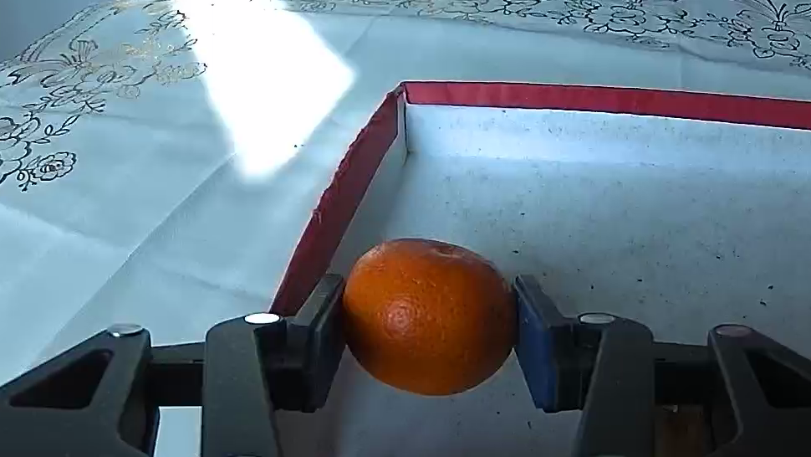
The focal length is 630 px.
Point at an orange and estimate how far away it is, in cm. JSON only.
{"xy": [428, 312], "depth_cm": 12.7}
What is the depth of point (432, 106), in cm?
26.2
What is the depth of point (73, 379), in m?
0.079
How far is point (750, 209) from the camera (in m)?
0.232
